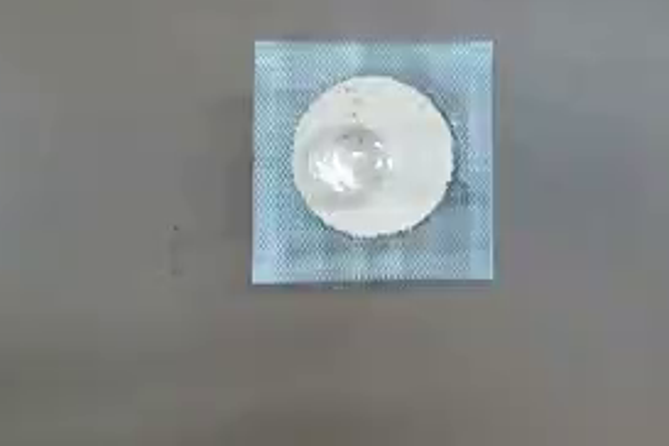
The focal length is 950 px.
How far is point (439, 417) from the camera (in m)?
0.622
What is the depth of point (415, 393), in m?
0.622
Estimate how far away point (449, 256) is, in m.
0.498
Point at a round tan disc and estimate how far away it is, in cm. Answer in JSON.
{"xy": [371, 140], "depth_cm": 49.0}
